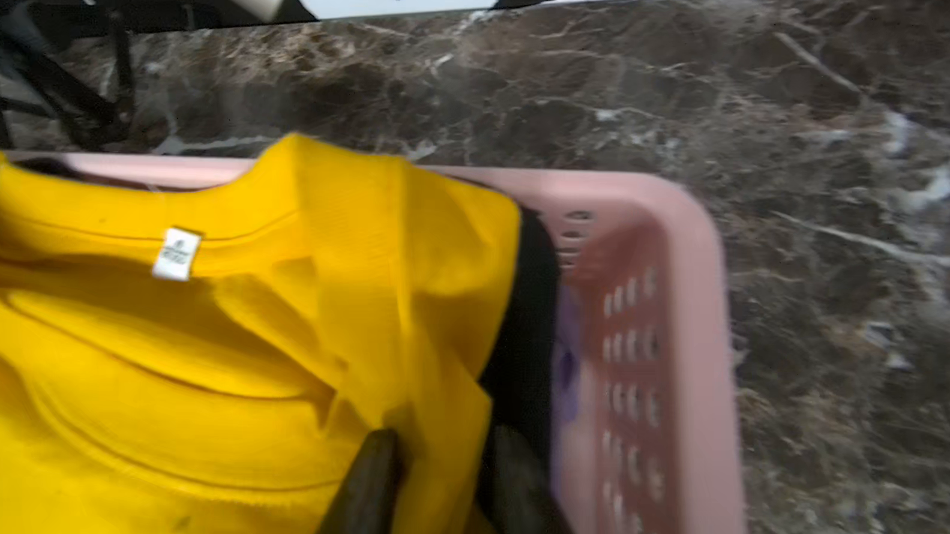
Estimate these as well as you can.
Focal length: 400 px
Centering the tool tip on the white neck label near (176, 253) calls for a sideways translation of 0.093m to the left.
Looking down the gripper's axis, the fingertips are behind the white neck label near (176, 253) by 0.057m.
